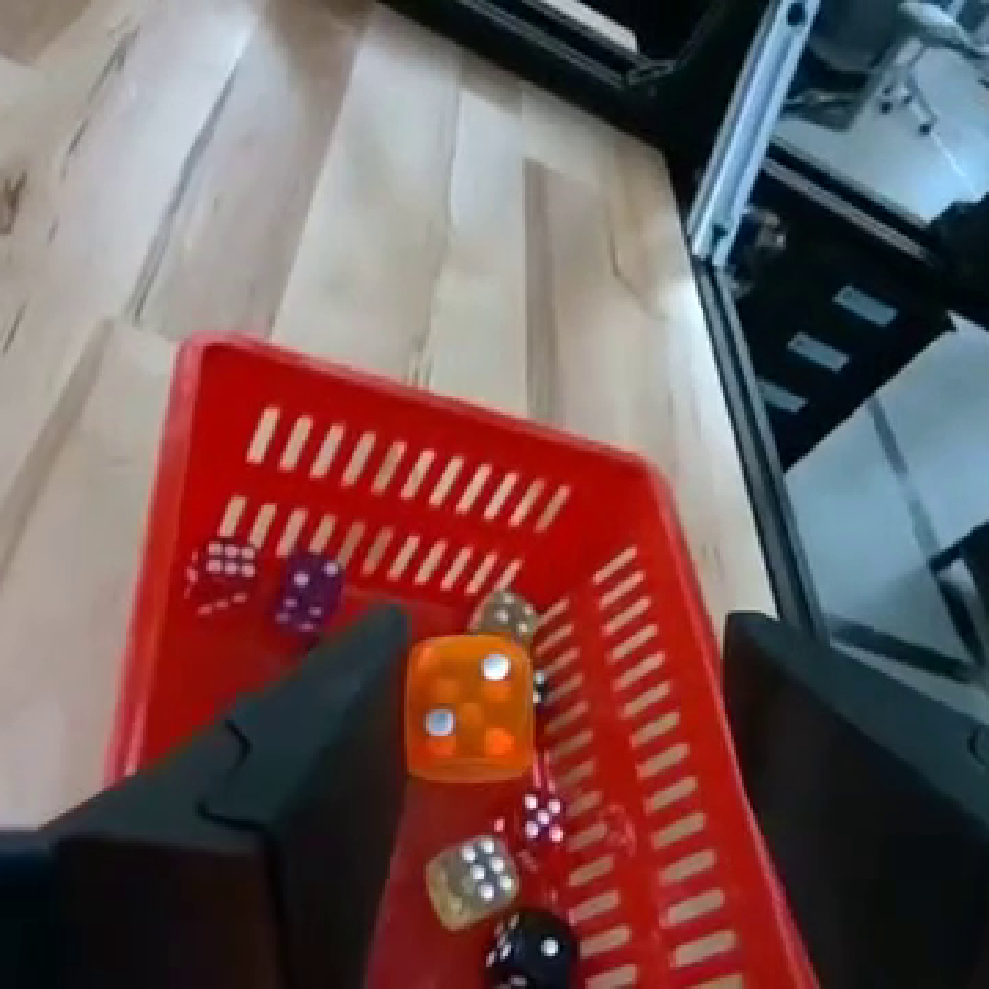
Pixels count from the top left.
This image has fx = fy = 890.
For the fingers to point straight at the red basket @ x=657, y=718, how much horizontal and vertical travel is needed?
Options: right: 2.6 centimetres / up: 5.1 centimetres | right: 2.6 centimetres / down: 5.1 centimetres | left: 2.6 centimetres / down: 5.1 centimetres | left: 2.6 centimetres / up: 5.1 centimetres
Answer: right: 2.6 centimetres / down: 5.1 centimetres
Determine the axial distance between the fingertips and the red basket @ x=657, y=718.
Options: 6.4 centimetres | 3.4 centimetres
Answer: 6.4 centimetres
